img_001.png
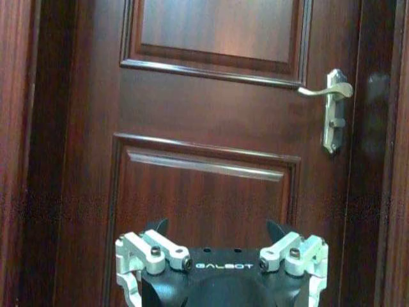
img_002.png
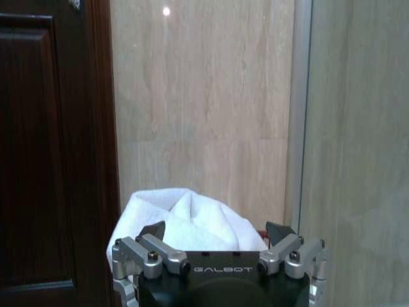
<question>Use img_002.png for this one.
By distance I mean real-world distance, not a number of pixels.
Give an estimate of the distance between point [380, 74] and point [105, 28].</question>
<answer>33.4in.</answer>
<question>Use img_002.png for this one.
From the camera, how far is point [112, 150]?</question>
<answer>22.7in.</answer>
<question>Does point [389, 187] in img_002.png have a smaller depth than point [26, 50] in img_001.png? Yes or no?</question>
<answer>No.</answer>
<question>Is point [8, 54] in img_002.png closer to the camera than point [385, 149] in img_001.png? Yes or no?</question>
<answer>No.</answer>
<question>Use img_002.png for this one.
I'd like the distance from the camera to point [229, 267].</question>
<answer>5.3in.</answer>
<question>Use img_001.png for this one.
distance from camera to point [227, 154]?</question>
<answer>19.7in.</answer>
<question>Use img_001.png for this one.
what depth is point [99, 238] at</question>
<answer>19.7in.</answer>
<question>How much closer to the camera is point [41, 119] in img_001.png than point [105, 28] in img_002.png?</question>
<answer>4.3in.</answer>
